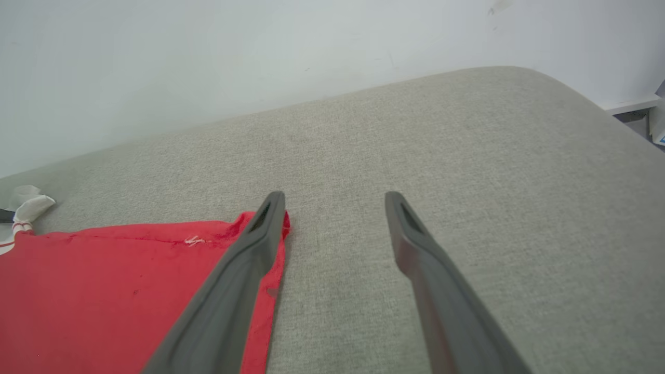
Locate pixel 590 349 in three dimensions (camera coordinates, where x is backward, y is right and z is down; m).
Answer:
(-0.125, 0.138, 0.088)

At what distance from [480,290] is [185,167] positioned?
0.996 ft

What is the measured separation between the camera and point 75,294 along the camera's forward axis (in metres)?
0.19

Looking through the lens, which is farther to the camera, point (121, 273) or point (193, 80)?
point (193, 80)

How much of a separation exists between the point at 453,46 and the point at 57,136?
85.5 centimetres

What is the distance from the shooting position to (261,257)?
0.264 ft

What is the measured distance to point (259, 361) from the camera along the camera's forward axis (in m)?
0.14

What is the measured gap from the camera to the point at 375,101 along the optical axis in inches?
12.81

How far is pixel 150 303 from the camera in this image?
0.580 feet

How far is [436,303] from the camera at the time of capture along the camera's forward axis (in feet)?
0.21

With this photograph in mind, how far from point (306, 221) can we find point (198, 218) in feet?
0.33

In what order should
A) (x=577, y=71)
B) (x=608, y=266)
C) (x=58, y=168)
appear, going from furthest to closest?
1. (x=577, y=71)
2. (x=58, y=168)
3. (x=608, y=266)

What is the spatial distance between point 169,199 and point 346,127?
201 mm

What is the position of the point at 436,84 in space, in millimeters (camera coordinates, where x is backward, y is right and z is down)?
(-332, 139, -132)

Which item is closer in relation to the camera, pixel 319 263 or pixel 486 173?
pixel 319 263

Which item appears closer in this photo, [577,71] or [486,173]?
[486,173]

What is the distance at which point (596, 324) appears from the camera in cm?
13.1

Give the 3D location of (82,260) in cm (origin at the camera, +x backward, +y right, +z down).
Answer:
(-21.1, -21.6, 6.6)

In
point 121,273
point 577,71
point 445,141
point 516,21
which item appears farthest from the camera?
point 577,71

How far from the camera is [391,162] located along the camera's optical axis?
0.769ft

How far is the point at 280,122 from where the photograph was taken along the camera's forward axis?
332mm

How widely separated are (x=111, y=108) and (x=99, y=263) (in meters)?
0.45

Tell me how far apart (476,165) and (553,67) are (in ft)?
1.72
